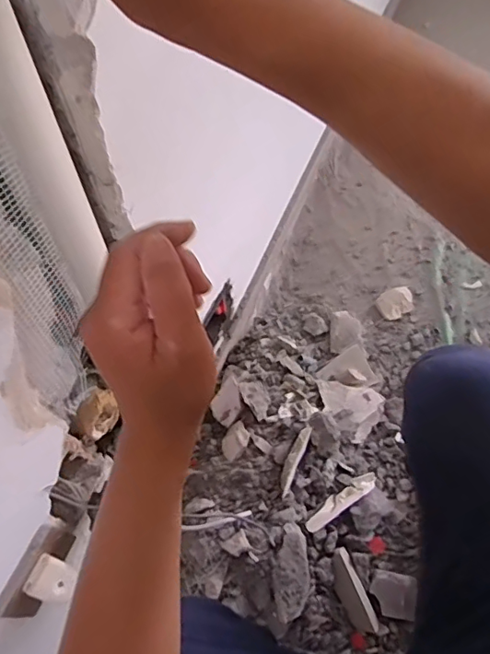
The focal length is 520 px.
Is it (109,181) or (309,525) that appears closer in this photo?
(109,181)

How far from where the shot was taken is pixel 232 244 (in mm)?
926

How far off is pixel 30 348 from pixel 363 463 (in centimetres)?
64.2

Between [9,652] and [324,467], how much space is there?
0.492m

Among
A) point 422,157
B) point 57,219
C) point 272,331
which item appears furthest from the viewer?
point 272,331

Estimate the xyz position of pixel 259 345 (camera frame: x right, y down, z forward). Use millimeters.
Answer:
(27, 35, 968)

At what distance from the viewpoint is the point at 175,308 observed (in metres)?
0.276

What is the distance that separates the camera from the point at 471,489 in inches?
19.26

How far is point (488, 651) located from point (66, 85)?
0.571 meters

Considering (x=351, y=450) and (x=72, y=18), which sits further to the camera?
(x=351, y=450)

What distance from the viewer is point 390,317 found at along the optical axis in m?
1.035

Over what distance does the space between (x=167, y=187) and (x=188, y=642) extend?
61.4 cm

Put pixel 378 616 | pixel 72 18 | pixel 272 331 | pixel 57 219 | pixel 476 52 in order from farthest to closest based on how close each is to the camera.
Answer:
pixel 476 52 > pixel 272 331 > pixel 378 616 > pixel 57 219 > pixel 72 18

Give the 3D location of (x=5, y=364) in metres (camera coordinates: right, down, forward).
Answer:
(-0.169, 0.026, 0.365)

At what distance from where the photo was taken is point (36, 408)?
43.8 centimetres

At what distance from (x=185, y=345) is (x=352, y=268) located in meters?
0.842

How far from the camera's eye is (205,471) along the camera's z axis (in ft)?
2.823

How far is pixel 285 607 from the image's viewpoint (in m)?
0.750

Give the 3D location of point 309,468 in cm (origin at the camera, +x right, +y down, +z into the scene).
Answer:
(10.3, 22.9, 83.9)

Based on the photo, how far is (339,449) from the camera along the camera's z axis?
34.90 inches

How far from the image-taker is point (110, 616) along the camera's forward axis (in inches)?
11.53

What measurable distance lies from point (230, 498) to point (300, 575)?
15.0cm

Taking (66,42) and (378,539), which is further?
(378,539)
